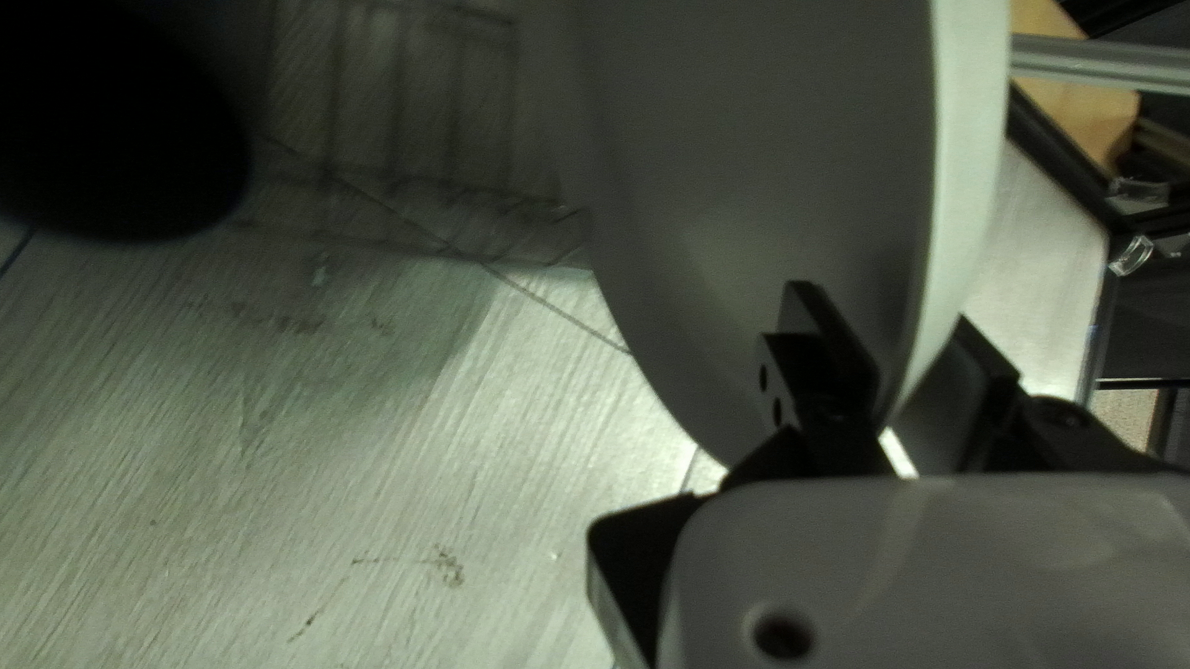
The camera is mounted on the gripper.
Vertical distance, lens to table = 30.6cm
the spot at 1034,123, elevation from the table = 2.1cm
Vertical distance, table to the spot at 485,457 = 0.0cm
